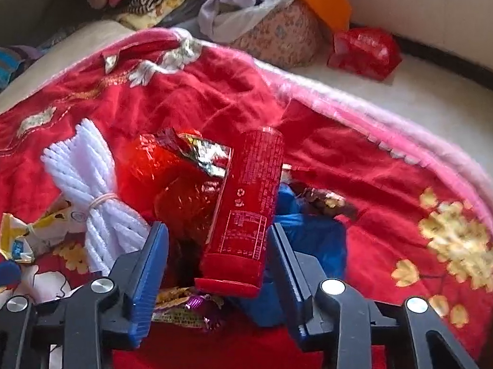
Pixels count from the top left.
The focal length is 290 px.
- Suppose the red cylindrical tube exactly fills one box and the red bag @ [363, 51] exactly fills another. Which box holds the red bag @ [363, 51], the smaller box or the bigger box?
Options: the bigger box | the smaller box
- the bigger box
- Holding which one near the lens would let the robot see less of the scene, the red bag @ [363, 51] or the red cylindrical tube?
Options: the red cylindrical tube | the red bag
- the red bag
